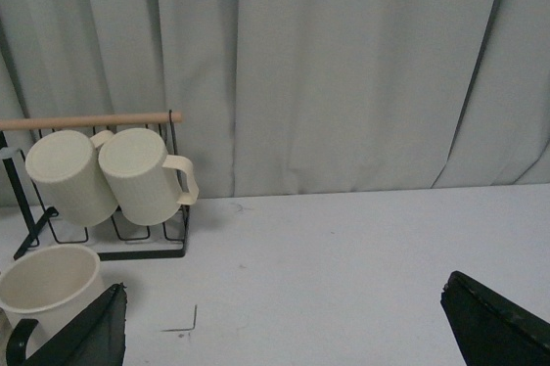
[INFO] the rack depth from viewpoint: 53.3 cm
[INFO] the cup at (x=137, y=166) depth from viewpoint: 41.8 cm
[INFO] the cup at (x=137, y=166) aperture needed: 8.6 cm
